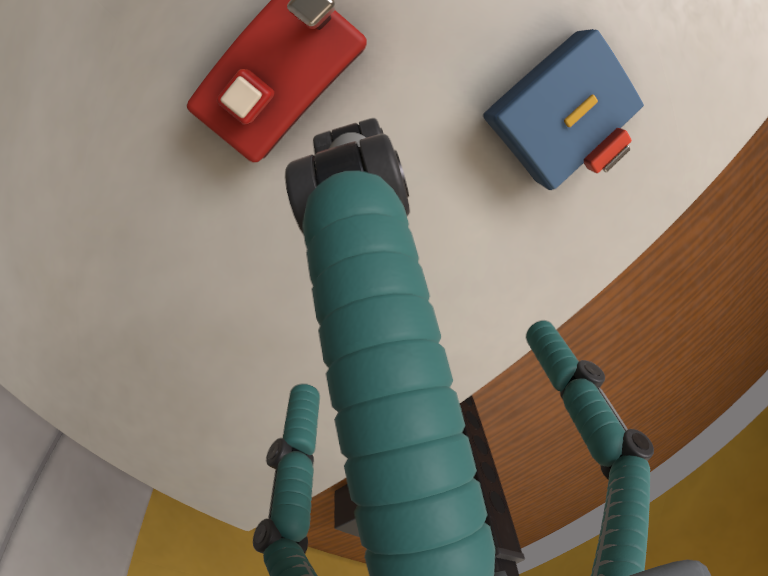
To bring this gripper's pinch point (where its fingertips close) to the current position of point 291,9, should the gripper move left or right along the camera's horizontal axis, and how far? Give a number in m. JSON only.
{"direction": "left", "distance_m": 0.070}

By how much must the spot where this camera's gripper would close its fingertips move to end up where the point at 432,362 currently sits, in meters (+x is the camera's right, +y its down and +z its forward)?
(-0.004, 0.000, -0.131)

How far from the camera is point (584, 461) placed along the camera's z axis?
6.608 ft

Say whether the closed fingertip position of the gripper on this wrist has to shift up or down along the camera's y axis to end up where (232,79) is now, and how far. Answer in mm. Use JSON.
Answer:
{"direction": "up", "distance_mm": 174}

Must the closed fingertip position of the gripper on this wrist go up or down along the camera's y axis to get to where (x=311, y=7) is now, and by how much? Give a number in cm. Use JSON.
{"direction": "up", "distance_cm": 19.2}

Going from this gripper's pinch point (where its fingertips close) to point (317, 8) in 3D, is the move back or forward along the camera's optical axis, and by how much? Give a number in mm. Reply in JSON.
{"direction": "forward", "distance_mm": 33}

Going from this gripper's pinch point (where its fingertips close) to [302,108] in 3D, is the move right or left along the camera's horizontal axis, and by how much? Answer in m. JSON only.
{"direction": "left", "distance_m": 0.079}

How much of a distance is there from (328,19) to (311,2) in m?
0.057

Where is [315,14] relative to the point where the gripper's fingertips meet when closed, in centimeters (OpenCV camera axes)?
(-5.4, -18.7, 3.5)

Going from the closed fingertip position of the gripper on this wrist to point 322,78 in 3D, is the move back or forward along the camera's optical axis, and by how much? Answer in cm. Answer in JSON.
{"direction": "forward", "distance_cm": 11.6}

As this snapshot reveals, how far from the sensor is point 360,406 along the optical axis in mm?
43

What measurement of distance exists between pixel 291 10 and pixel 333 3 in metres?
0.028

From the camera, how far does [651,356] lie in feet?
5.283

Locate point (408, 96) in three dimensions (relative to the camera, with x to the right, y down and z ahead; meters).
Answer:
(0.024, -0.185, 0.348)

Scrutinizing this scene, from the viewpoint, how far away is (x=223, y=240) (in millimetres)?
408

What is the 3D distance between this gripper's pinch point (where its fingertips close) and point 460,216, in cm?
26.5

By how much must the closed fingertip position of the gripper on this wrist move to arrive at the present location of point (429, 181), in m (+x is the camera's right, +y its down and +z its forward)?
(0.038, -0.118, 0.218)

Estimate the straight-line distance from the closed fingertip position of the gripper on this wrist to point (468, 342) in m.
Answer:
0.348

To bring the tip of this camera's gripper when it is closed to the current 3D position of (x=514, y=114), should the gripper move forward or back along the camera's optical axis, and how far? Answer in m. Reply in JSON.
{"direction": "forward", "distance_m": 0.143}

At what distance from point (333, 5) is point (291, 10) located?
0.028 meters
